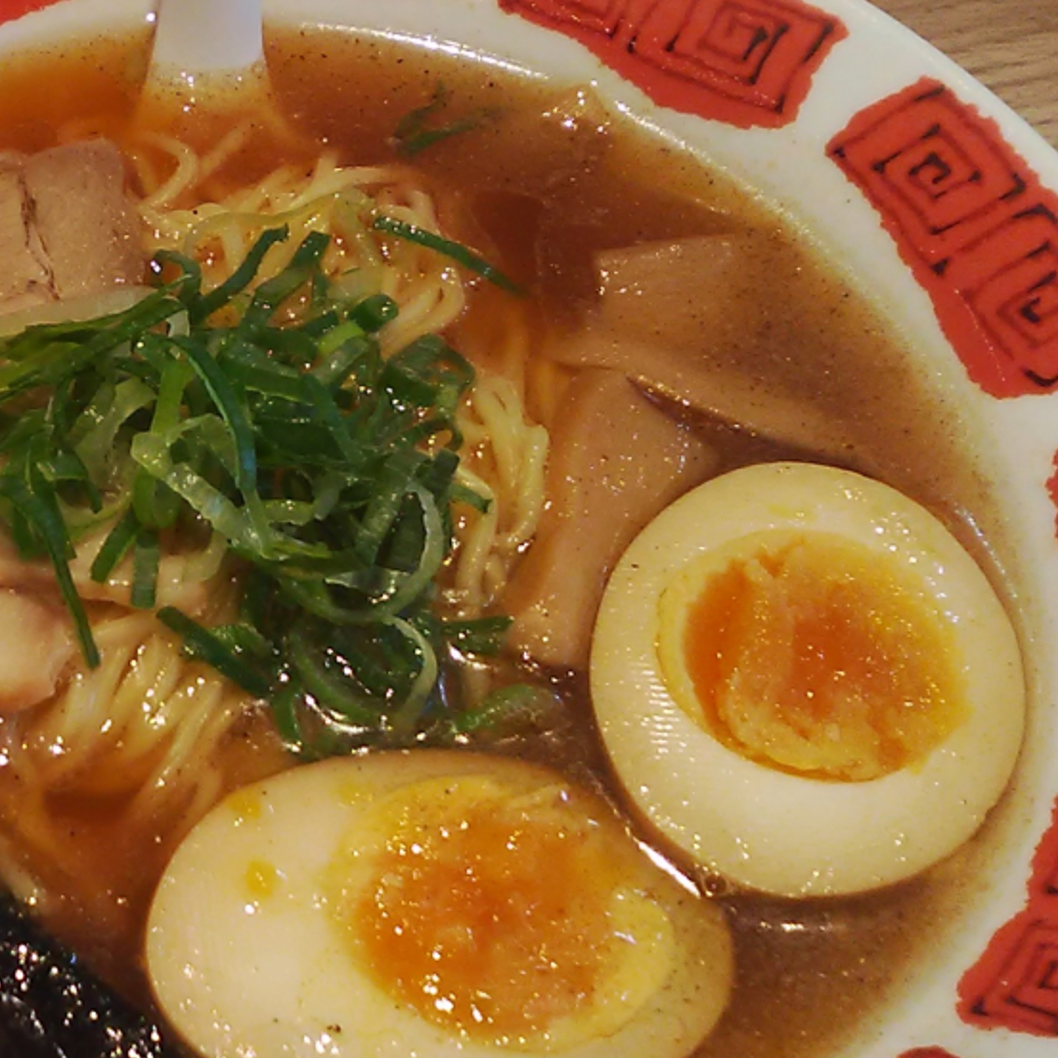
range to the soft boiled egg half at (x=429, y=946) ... 0.203 metres
